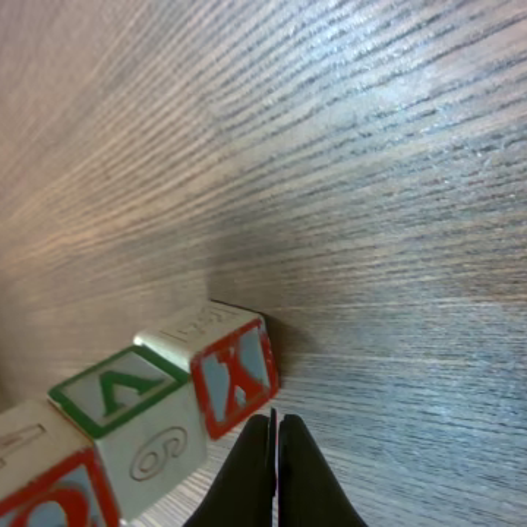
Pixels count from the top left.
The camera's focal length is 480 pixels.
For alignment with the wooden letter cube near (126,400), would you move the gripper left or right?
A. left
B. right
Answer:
A
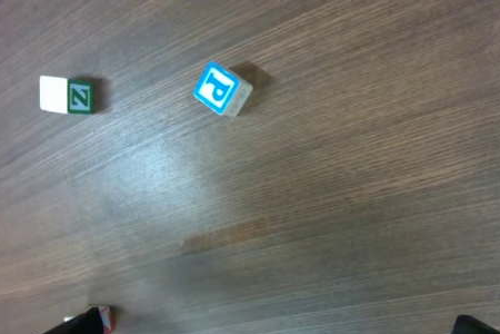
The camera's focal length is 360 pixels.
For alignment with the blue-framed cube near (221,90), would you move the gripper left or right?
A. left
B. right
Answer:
A
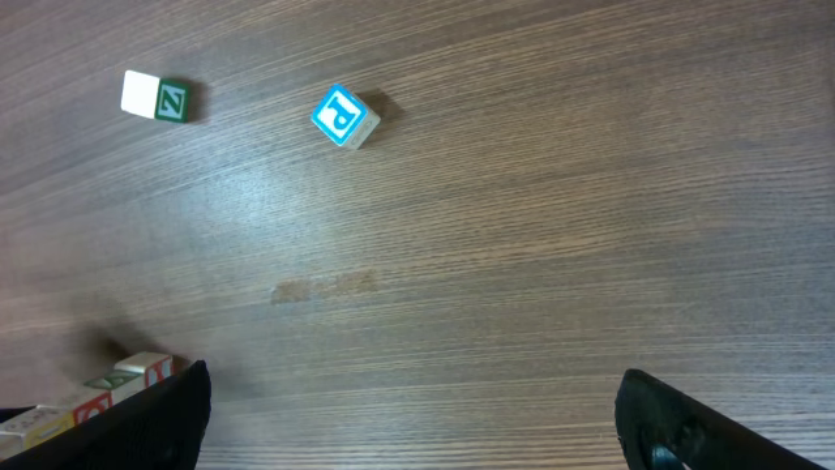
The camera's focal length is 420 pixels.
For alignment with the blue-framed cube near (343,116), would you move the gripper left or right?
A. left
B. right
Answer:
A
